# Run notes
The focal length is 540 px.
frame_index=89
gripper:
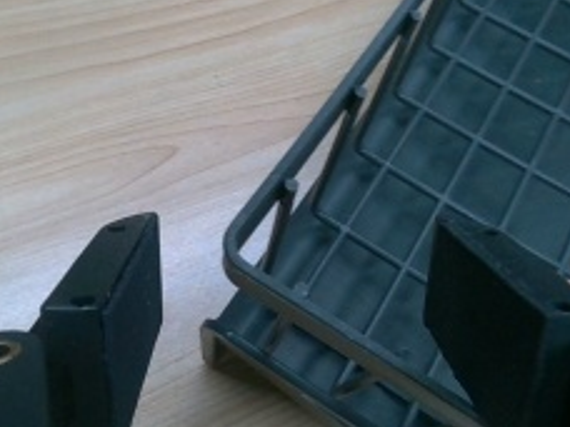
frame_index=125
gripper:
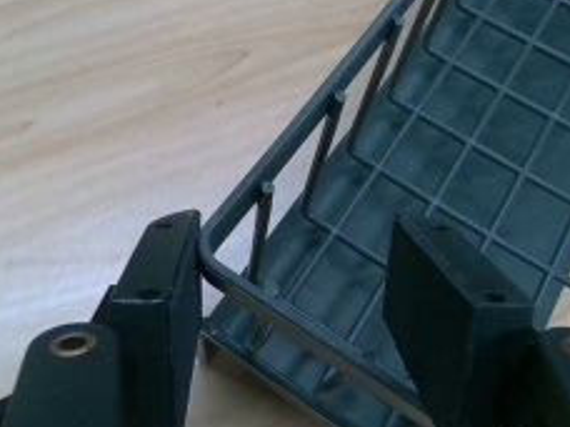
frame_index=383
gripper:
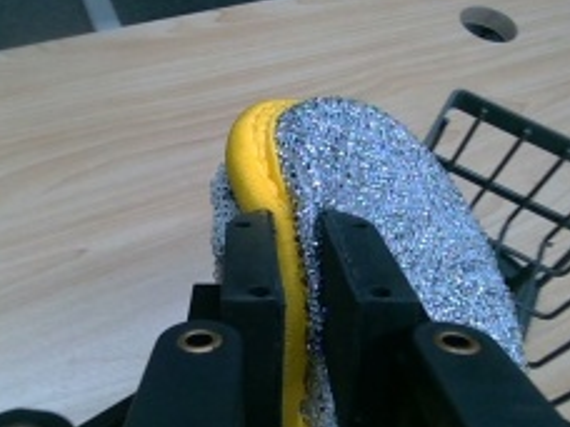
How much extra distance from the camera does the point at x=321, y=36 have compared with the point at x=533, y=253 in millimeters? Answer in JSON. {"value_mm": 90}
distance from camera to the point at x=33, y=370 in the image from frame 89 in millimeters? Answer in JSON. {"value_mm": 59}
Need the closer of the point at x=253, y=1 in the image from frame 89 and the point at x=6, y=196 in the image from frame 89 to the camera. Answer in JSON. {"value": "point at x=6, y=196 in the image from frame 89"}
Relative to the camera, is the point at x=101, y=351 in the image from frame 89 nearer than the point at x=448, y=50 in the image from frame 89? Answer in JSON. {"value": true}
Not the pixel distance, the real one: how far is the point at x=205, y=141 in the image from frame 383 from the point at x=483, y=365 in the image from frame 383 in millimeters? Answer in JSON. {"value_mm": 292}
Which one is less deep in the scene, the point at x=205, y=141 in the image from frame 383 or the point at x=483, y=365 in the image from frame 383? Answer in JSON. {"value": "point at x=483, y=365 in the image from frame 383"}
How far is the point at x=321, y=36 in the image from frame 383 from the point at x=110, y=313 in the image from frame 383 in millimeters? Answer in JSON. {"value_mm": 270}
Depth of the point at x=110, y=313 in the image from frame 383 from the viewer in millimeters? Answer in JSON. {"value_mm": 264}
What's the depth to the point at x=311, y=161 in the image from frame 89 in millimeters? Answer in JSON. {"value_mm": 224}
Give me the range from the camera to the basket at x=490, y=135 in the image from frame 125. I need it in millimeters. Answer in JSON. {"value_mm": 239}
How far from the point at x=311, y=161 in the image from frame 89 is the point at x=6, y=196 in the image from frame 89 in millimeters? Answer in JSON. {"value_mm": 119}
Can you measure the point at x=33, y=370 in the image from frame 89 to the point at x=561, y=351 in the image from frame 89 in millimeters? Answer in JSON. {"value_mm": 66}
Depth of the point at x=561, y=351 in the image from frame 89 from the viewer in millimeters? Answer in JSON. {"value_mm": 73}
